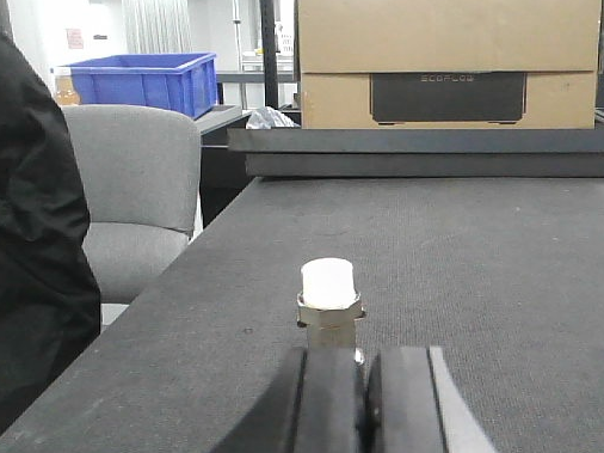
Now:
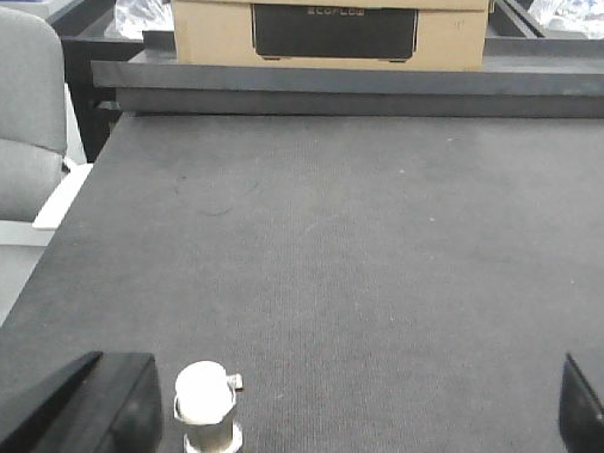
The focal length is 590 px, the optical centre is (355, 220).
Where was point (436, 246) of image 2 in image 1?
[562, 257]
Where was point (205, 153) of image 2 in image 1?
[322, 199]
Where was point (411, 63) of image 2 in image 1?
[521, 124]
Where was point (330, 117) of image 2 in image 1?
[441, 178]
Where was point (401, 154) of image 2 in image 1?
[516, 199]
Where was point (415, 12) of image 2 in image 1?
[524, 75]
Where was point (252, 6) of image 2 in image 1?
[370, 76]
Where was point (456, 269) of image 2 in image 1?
[588, 273]
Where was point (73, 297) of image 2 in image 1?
[197, 283]
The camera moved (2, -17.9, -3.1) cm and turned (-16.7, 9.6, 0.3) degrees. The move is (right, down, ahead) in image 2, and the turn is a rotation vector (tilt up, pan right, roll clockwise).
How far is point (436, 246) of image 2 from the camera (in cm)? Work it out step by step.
In image 1: (562, 257)
Lens distortion: small
Corrected for the turn = (562, 257) rotated by (16.7, -9.6, -0.3) degrees = (459, 84)
Disparity in y = 84 - 246 = -162 px
Pixels from centre = 84 - 220 = -136 px
Depth = (focal length * move down - pixels from centre * move ahead) / disparity = (590 * (-17.9) - (-136) * (-3.1)) / (-162) = (-10561 - 421.6) / (-162) = -10982.6 / (-162) = 67.8 cm
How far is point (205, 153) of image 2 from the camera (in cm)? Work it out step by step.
In image 1: (322, 199)
Lens distortion: small
Corrected for the turn = (322, 199) rotated by (16.7, -9.6, -0.3) degrees = (215, 17)
Disparity in y = 17 - 153 = -136 px
Pixels from centre = 17 - 220 = -203 px
Depth = (focal length * move down - pixels from centre * move ahead) / disparity = (590 * (-17.9) - (-203) * (-3.1)) / (-136) = (-10561 - 629.3) / (-136) = -11190.3 / (-136) = 82.3 cm
